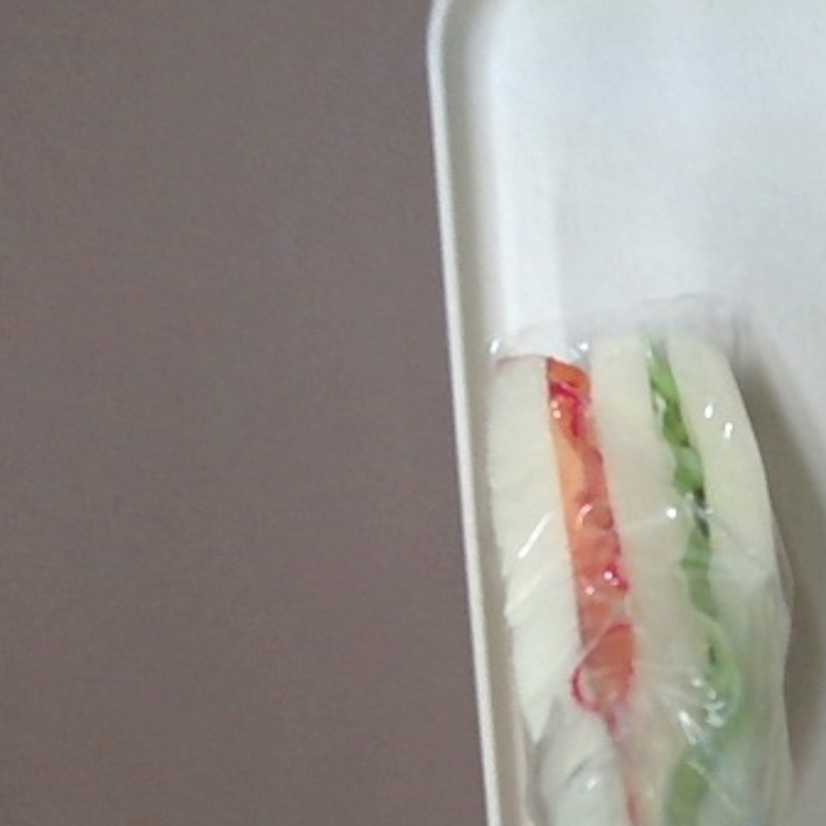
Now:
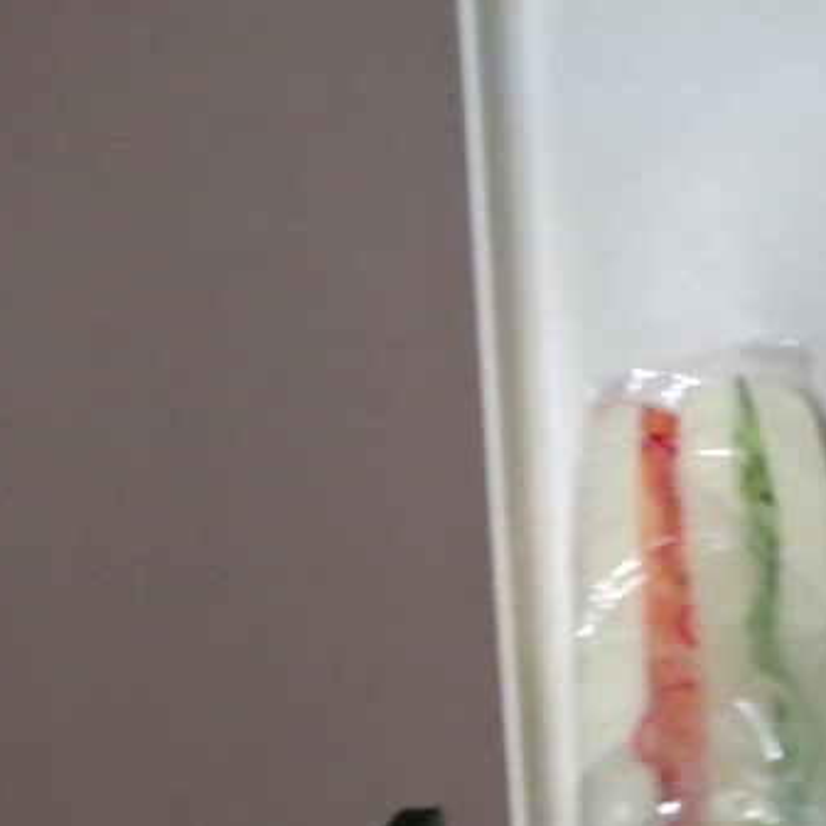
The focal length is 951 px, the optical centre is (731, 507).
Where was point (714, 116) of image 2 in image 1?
[668, 179]
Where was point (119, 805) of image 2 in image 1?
[98, 816]
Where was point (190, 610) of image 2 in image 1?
[169, 631]
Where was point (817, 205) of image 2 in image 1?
[762, 261]
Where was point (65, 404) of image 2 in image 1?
[37, 434]
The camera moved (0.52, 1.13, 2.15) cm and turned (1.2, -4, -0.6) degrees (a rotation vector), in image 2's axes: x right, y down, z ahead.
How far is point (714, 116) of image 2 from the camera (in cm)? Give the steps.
Match in image 1: (668, 179)
Lens distortion: small
Without the rotation = (668, 179) rotated by (-1.2, 4, 0.6) degrees = (738, 201)
Parallax in y = 201 - 116 = 85 px
Pixels from centre = 201 - 507 = -306 px
Depth = (focal length × move down - pixels from centre × move ahead) / parallax = (951 × 1.13 - (-306) × 2.15) / 85 = (1074.63 - (-657.9)) / 85 = 1732.53 / 85 = 20.4 cm
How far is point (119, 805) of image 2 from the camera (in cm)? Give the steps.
Match in image 1: (98, 816)
Lens distortion: too large to triangulate
Depth by eye ≈ 26.2 cm
